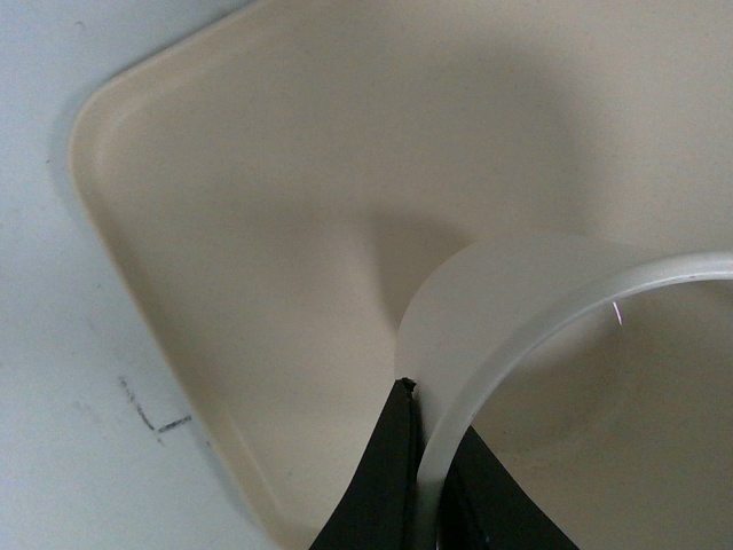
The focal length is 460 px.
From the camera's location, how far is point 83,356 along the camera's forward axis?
0.19 meters

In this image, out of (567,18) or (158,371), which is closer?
(567,18)

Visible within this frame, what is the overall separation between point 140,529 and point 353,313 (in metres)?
0.14

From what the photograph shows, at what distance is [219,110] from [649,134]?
0.545 ft

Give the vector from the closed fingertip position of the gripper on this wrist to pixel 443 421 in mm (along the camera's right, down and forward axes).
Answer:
(3, 0, -30)

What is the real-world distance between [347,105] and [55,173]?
0.391 feet

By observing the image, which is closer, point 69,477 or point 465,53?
point 465,53

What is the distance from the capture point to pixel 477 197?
0.583 feet

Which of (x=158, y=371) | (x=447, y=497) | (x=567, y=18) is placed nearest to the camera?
(x=447, y=497)

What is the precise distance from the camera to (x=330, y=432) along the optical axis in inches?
7.49

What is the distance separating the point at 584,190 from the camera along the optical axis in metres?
0.18

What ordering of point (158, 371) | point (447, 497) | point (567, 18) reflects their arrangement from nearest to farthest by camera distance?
point (447, 497)
point (567, 18)
point (158, 371)

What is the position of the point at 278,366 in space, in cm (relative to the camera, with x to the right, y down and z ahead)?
(-3.6, 3.5, 18.7)

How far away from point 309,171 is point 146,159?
0.212 ft

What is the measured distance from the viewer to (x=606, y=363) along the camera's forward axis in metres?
0.17

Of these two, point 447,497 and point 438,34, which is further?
point 438,34

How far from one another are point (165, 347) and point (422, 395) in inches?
5.27

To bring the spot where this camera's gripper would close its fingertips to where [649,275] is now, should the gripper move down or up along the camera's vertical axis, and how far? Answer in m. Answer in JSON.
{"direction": "up", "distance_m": 0.022}

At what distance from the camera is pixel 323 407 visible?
189 millimetres

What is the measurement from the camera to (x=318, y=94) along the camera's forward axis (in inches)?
6.86

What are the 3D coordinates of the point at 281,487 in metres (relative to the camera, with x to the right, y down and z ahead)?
(-0.036, 0.088, 0.194)

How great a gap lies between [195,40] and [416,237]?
0.358 feet

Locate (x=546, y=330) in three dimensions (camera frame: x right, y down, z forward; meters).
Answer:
(0.027, 0.007, 0.068)

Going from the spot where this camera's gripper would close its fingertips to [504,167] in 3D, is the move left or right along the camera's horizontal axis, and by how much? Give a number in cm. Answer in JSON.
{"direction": "right", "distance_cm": 4.5}

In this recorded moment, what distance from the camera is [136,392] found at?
7.56 inches

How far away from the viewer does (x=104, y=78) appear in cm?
17.5

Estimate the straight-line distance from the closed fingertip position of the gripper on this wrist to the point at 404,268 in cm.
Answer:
8.4
